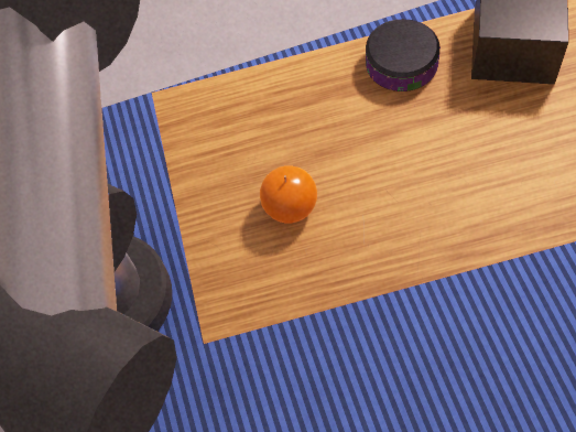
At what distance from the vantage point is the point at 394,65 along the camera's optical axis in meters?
0.889

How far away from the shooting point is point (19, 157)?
470mm

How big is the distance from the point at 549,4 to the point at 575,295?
0.316 m

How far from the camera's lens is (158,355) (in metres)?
0.464

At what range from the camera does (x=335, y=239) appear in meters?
0.837

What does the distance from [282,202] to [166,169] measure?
16.3cm

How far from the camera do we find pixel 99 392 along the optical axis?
419mm

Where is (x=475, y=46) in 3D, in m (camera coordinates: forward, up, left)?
(0.890, 0.191, -0.211)

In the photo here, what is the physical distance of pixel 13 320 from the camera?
17.41 inches

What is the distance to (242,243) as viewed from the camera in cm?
84.5

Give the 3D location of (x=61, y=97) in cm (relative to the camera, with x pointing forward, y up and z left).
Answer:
(48.3, 7.3, 13.9)

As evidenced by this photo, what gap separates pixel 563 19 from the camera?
84.7cm

